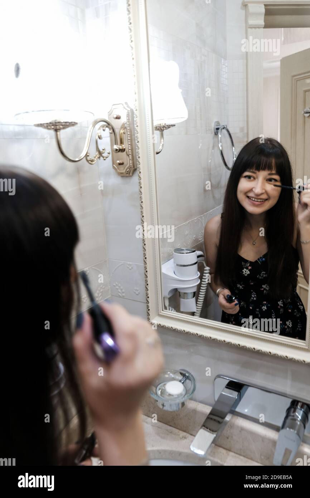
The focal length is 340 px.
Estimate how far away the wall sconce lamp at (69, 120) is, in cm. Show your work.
Edges: (15, 119), (133, 111)
Actual size ≈ 27.4 cm
Apparent size = √((133 − 15)² + (119 − 111)²) = 118 px
Distance = focal length × actual size ÷ apparent size = 340 × 27.4 ÷ 118 = 78.9 cm
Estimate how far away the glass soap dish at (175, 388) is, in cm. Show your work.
Edges: (188, 371), (158, 406)
Actual size ≈ 10.2 cm
Apparent size = √((188 − 158)² + (406 − 371)²) = 46 px
Distance = focal length × actual size ÷ apparent size = 340 × 10.2 ÷ 46 = 75.4 cm
